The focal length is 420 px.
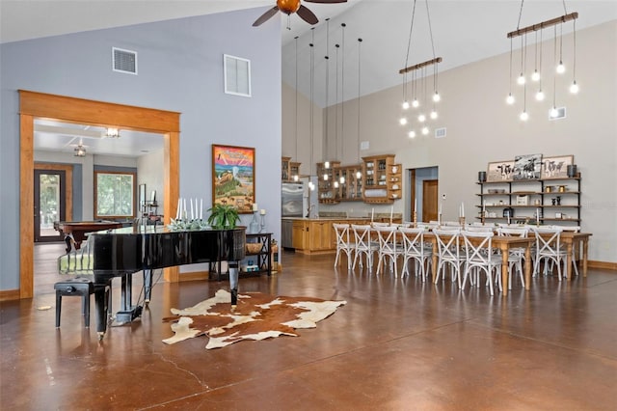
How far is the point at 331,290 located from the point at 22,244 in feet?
13.7

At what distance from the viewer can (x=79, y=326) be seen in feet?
13.9

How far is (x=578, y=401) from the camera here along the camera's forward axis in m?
2.61

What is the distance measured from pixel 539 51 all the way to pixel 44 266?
11.3 metres

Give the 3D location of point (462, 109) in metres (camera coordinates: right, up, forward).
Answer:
(3.98, 2.48, 10.78)

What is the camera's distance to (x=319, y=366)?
10.5 ft

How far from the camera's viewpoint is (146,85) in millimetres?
6402

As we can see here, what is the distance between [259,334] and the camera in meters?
3.96

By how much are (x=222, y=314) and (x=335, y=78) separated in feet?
33.8

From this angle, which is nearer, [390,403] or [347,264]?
[390,403]

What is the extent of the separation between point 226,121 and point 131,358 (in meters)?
4.73

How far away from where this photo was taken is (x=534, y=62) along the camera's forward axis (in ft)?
30.5

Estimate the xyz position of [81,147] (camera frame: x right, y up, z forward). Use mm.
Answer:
(-6366, 1635, 11688)

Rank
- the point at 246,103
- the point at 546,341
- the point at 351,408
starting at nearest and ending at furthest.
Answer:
the point at 351,408, the point at 546,341, the point at 246,103

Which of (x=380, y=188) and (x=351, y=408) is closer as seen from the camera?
(x=351, y=408)

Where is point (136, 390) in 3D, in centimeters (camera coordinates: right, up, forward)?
(-115, -123, 278)

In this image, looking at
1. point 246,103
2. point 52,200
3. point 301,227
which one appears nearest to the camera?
point 246,103

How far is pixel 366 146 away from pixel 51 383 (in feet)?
37.8

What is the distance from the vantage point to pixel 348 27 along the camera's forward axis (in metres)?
11.0

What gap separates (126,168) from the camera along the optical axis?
1495cm

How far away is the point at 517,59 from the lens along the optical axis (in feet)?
31.4

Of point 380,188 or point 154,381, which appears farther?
point 380,188

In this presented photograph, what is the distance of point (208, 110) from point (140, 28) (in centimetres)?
156
